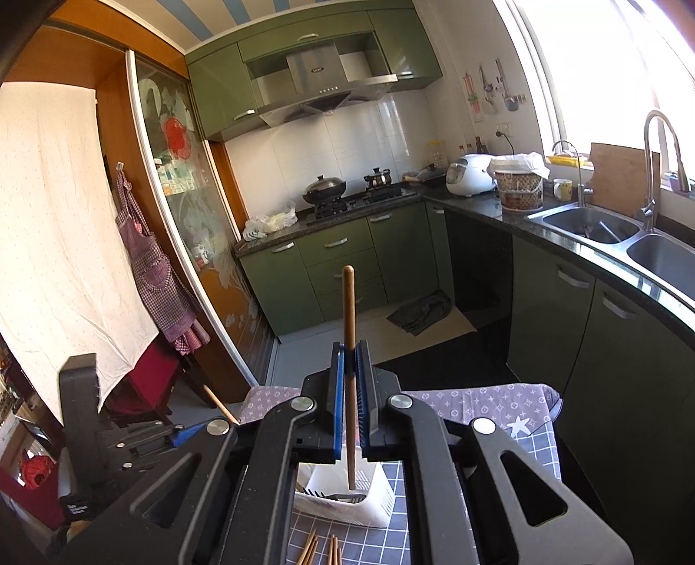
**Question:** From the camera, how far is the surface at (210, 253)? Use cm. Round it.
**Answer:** The camera sees the surface at (210, 253) at a depth of 136 cm.

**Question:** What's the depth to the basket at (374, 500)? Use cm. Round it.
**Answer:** The distance between the lens and the basket at (374, 500) is 19 cm.

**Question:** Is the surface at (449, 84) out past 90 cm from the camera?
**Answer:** Yes.

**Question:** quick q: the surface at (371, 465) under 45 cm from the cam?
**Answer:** Yes.

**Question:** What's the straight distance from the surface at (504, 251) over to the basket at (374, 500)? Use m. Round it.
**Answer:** A straight line from the surface at (504, 251) to the basket at (374, 500) would be 0.98 m long.

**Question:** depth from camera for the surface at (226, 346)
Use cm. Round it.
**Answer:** From the viewpoint of this photo, the surface at (226, 346) is 124 cm away.

